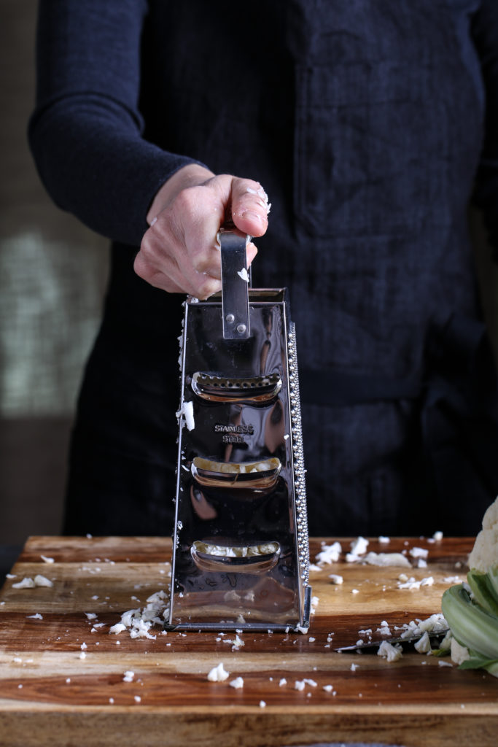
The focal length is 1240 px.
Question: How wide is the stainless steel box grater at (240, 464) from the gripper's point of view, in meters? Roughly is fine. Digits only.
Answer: 0.07

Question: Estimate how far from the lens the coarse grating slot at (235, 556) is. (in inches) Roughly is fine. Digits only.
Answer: 29

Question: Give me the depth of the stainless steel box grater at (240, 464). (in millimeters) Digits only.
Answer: 737

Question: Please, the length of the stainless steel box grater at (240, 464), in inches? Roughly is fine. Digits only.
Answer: 9

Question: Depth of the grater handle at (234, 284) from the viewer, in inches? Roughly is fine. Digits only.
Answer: 28

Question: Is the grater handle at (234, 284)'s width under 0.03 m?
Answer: yes

